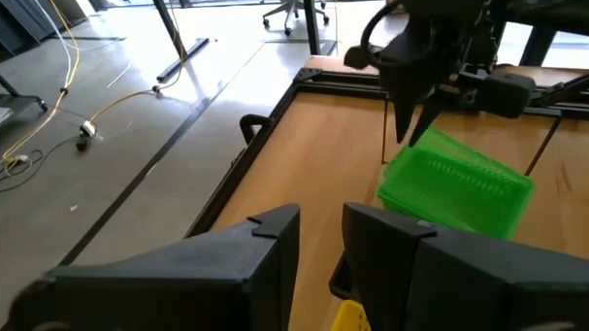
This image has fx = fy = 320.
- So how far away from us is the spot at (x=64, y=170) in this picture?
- About 2031 mm
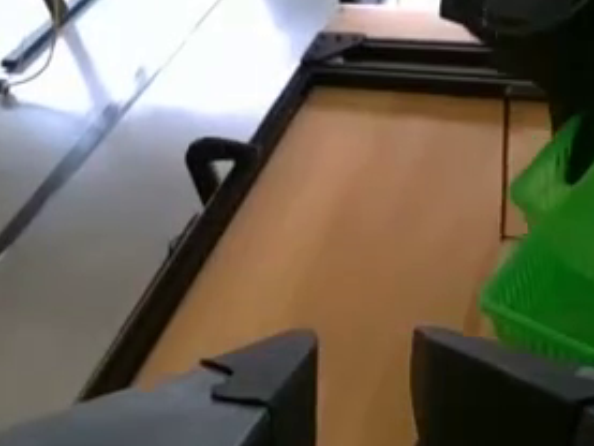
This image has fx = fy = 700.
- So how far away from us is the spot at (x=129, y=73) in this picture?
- About 2520 mm
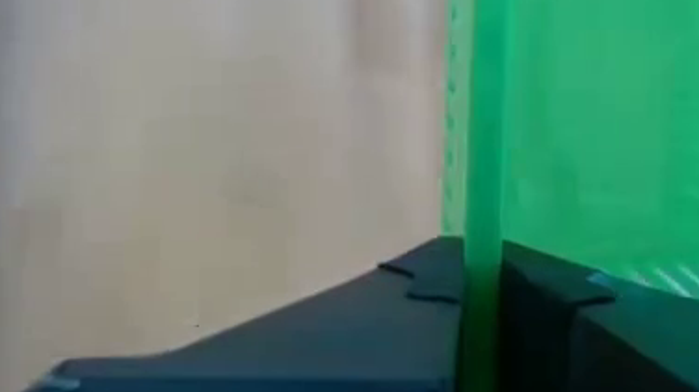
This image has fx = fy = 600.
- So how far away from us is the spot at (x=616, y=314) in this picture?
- About 59 mm
